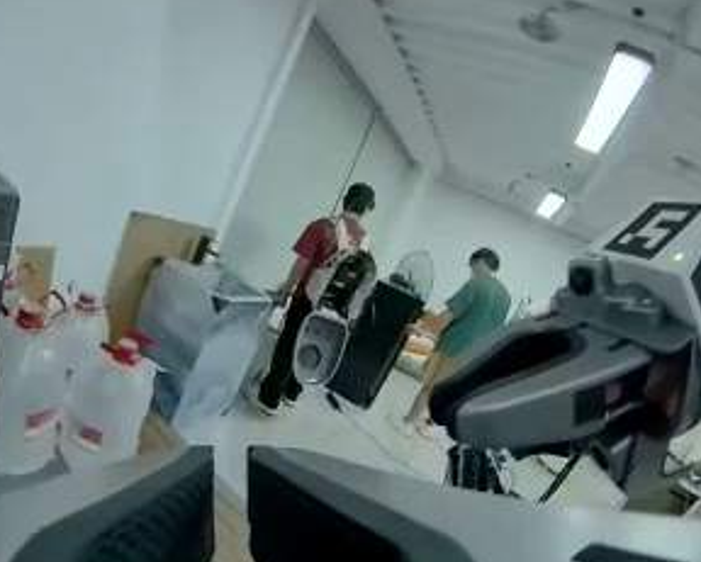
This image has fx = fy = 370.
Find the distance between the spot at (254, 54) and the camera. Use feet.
5.7 ft.
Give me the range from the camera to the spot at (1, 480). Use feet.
2.1 ft.
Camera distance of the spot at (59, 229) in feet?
3.8 ft.
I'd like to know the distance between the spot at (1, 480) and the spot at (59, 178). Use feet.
3.6 ft.
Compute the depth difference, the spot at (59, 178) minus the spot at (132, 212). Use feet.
-1.2 ft.
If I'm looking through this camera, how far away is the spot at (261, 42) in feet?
5.8 ft.
